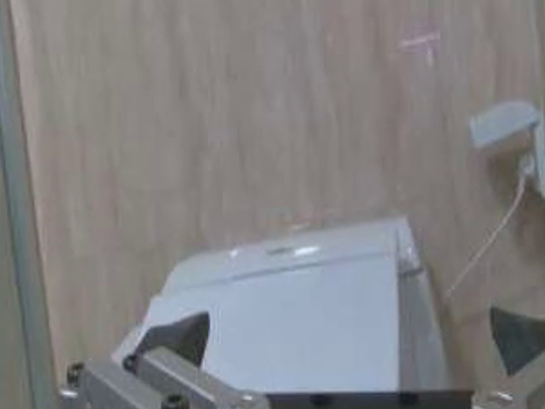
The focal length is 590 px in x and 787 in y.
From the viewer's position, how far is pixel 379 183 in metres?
1.129

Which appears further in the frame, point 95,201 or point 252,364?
point 95,201

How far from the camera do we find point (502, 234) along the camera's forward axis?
1060 millimetres

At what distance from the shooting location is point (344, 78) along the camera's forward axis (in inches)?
44.84

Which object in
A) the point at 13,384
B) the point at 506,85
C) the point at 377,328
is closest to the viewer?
the point at 377,328

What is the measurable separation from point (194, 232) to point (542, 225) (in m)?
0.681

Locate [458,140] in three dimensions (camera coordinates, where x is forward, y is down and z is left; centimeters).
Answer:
(108.4, -9.3, -35.6)

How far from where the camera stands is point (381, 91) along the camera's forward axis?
3.678 feet

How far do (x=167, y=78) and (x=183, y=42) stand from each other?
0.216 ft

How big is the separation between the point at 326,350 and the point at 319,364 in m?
0.022

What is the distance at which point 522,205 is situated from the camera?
104.4 cm

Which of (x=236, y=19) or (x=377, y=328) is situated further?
(x=236, y=19)

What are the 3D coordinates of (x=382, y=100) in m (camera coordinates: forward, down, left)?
(1.121, -0.154, -0.216)

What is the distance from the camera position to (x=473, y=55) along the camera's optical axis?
1072mm

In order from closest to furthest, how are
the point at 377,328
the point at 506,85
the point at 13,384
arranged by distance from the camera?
the point at 377,328
the point at 506,85
the point at 13,384

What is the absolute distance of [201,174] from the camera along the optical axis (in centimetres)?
122.0

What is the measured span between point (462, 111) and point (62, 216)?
0.843 meters

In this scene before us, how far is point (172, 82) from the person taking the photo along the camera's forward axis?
1.226 meters

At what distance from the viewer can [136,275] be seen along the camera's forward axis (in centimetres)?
125.2

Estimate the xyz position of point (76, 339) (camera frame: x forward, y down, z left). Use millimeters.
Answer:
(1279, 207, 404)

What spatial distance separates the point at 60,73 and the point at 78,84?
0.045m

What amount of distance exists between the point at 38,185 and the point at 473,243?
90.5 cm

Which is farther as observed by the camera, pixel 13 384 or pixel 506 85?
pixel 13 384
